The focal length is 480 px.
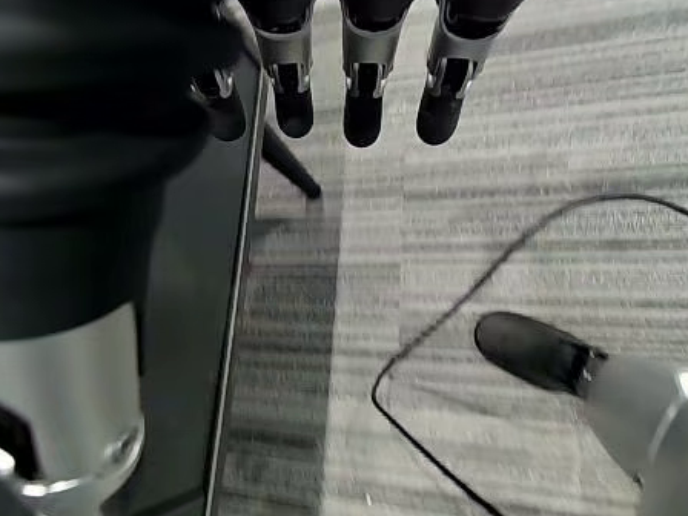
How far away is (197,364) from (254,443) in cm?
31.5

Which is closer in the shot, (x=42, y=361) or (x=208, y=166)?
(x=42, y=361)

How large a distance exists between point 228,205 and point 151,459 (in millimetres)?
184

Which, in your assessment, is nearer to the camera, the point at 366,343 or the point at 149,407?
the point at 149,407

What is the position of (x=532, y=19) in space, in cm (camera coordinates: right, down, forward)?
(24.1, -30.7, 62.6)

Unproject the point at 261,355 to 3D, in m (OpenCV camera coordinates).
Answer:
(-0.107, 0.127, 0.630)

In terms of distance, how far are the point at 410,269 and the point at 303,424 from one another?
9.09 inches

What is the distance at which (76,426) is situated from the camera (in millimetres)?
71

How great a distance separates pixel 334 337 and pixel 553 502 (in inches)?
11.34

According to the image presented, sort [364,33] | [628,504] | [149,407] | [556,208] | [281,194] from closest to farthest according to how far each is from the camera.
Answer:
1. [364,33]
2. [149,407]
3. [628,504]
4. [556,208]
5. [281,194]

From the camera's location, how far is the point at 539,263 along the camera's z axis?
560 mm

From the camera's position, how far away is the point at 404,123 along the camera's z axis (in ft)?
2.116

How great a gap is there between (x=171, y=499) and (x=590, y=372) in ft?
1.263

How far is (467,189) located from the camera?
60.1cm

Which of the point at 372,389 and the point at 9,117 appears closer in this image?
the point at 9,117

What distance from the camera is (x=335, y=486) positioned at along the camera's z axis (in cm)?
56.9

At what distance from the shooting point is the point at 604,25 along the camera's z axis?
0.597 metres

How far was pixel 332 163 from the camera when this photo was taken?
663 mm

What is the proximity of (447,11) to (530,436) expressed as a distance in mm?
505

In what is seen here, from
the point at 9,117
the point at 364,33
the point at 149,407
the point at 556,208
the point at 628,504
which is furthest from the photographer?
the point at 556,208

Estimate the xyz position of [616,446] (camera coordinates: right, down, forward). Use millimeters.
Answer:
(217, 150, 400)

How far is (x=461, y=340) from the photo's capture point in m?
0.565

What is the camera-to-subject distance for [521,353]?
1.701ft
